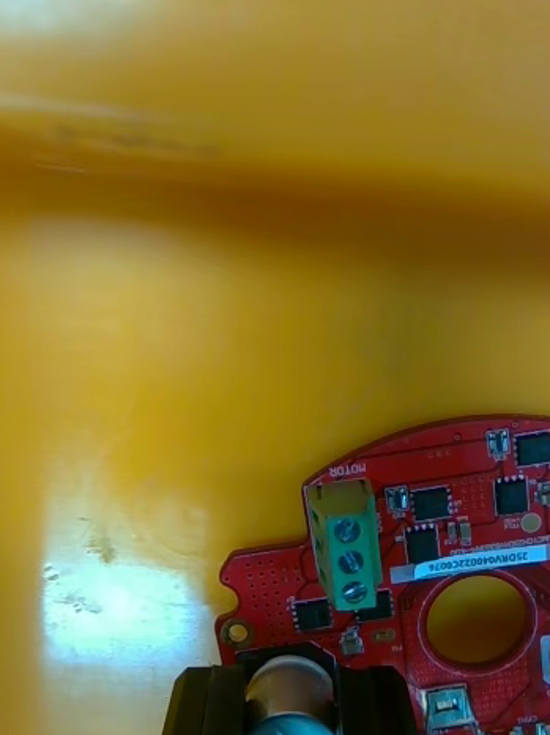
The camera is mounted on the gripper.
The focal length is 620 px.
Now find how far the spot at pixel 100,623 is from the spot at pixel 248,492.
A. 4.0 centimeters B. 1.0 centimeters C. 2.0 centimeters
A.

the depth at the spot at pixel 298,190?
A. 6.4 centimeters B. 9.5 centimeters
B.

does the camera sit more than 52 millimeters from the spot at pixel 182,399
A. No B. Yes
B.

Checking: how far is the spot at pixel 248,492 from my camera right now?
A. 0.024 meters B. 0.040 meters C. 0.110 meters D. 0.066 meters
C.

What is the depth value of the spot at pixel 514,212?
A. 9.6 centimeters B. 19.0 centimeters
A.

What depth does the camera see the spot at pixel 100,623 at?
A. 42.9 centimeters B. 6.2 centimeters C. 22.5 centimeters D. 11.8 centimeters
D.

